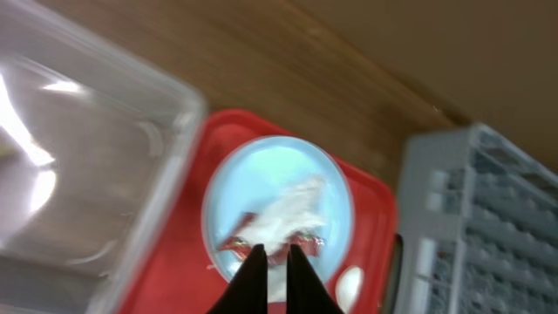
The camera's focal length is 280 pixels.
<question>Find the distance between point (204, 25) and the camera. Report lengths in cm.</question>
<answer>Somewhere near 33.8 cm.</answer>
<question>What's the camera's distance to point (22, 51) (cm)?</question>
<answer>Its depth is about 25.7 cm.</answer>
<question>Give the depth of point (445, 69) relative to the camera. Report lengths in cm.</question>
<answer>The depth is 43.4 cm.</answer>
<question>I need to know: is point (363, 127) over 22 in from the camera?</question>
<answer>Nope</answer>
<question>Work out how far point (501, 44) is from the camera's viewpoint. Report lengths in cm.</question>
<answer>Approximately 36.9 cm.</answer>
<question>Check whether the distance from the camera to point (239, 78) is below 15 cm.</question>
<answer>Nope</answer>
